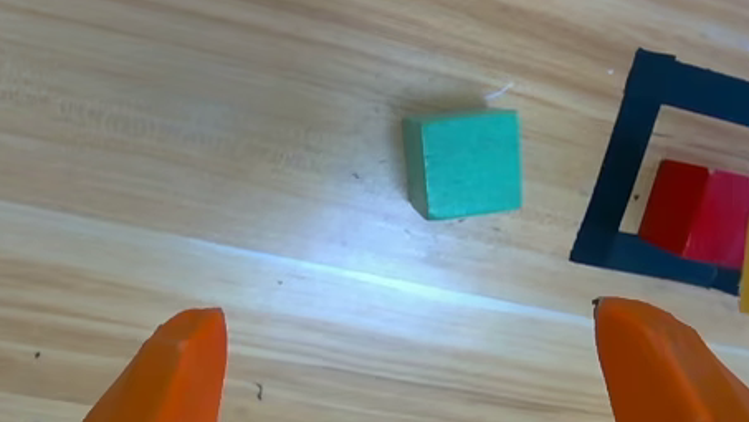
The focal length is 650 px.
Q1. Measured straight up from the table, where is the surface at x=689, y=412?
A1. Roughly 21.5 cm.

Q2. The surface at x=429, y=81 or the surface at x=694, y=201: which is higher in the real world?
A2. The surface at x=694, y=201.

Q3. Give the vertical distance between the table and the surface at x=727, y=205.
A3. Roughly 4.2 cm.

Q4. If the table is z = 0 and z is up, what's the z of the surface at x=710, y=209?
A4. Roughly 4.2 cm.

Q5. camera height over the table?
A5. Roughly 29.7 cm.

